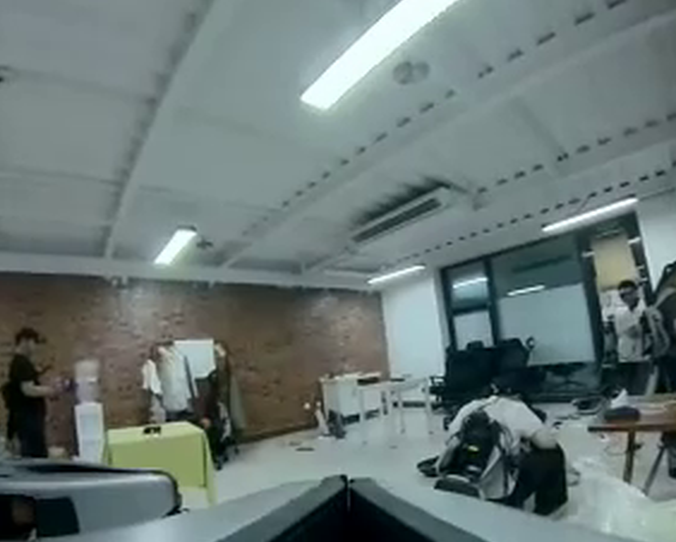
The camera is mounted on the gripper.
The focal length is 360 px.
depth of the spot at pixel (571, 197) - 4.37 m
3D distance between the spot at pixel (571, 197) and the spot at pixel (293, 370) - 4.72 m
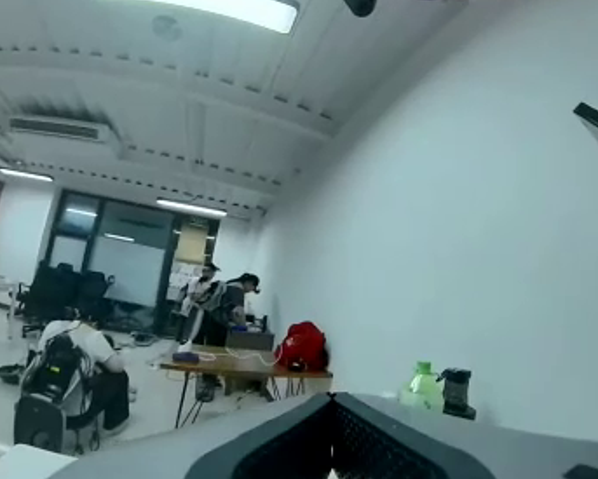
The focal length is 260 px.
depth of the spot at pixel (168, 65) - 2.08 m
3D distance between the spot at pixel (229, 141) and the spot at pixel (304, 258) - 1.87 m
